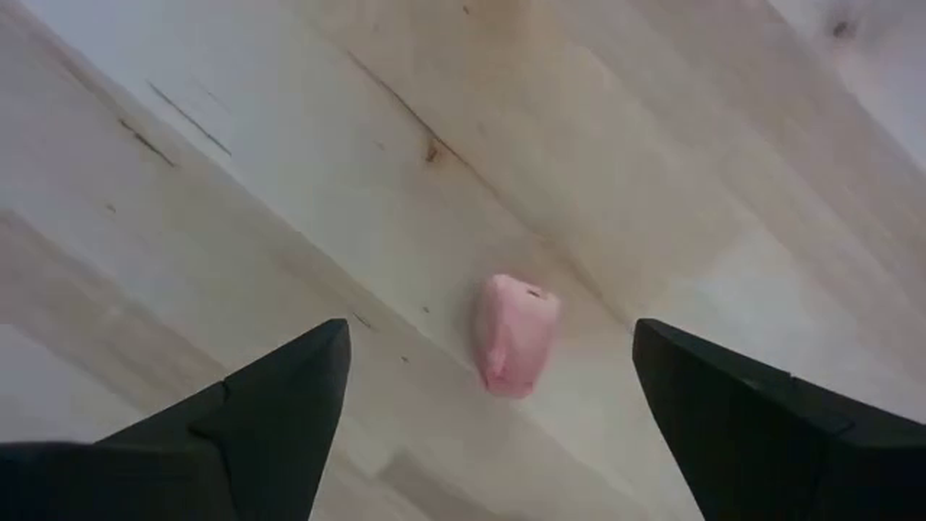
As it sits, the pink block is 15 mm tall.
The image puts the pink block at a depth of 125 mm.
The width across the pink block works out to 21 mm.
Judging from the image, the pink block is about 30 mm long.
